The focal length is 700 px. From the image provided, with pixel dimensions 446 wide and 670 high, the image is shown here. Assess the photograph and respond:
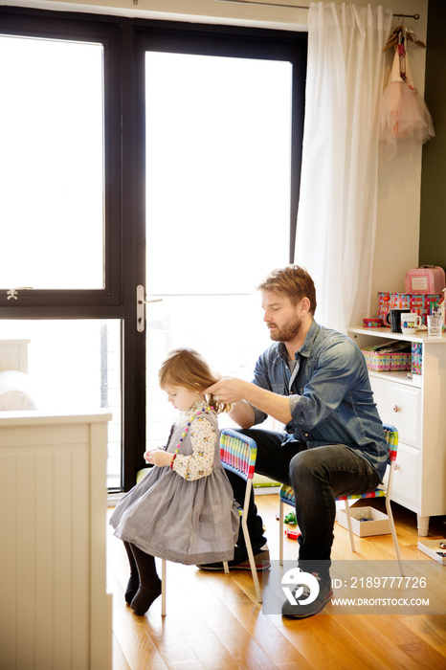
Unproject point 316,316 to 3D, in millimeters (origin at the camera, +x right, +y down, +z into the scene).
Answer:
(450, -90, 3377)

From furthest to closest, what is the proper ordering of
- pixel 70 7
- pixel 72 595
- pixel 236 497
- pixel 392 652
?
pixel 70 7 > pixel 236 497 > pixel 392 652 > pixel 72 595

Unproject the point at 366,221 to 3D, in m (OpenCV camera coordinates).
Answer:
(0.69, -0.55, 3.39)

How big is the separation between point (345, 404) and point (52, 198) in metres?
1.71

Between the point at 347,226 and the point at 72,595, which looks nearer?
the point at 72,595

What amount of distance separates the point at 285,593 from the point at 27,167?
2147mm

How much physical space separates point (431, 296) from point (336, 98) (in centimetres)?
103

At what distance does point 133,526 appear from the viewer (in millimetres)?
2092

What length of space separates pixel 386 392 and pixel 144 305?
1.20 metres

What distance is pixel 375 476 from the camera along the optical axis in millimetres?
2354

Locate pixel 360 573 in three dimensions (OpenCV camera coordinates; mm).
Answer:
(500, 870, 2549)

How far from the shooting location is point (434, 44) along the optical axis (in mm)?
3428

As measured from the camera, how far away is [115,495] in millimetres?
3387

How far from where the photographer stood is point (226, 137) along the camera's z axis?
11.3 feet

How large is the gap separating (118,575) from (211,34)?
97.6 inches

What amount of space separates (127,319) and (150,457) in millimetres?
1260

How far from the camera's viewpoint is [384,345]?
3.27m

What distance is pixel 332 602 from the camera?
7.63 ft

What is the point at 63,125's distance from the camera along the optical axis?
3221 mm

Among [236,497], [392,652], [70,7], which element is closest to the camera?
[392,652]

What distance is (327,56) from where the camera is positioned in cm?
328

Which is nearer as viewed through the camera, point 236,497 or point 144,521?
point 144,521

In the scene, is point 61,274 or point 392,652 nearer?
point 392,652
